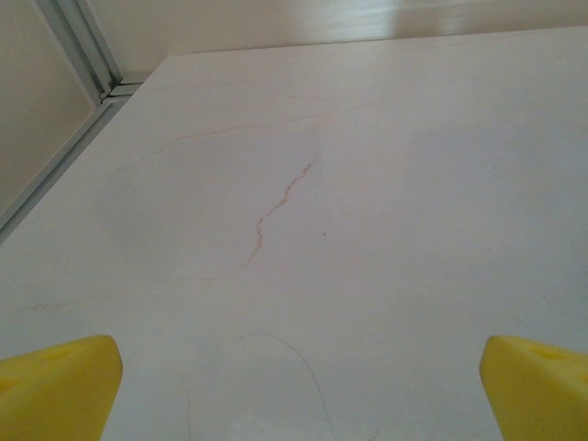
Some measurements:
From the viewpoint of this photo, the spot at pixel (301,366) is 6.5 inches away.
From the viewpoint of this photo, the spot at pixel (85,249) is 9.2 inches away.
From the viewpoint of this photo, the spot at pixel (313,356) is 6.6 inches away.
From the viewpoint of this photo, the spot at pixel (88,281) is 8.4 inches away.
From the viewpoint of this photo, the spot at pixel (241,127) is 12.4 inches away.
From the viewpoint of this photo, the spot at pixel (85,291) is 8.2 inches away.
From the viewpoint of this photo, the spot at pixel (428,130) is 11.0 inches away.
